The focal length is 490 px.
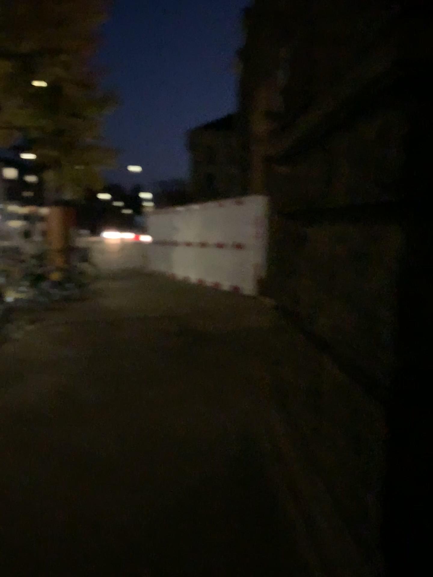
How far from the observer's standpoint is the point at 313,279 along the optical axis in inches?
85.2

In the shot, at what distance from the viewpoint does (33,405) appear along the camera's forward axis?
149 inches

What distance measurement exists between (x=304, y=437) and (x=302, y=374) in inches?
11.7

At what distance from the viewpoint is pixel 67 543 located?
2090 millimetres

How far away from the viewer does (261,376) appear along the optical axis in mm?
4527

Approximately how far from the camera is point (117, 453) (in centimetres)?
294

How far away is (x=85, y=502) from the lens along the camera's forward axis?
2.40m

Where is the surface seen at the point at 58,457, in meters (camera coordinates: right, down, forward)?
(-0.93, 1.04, 2.89)

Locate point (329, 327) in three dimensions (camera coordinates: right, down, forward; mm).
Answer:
(444, 174, 1903)

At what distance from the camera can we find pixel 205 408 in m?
3.73

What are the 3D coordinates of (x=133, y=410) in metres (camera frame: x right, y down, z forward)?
(-0.62, 0.96, 3.66)

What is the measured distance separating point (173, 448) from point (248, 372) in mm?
1815

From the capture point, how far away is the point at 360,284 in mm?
1562

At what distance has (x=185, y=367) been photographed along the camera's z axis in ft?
16.0
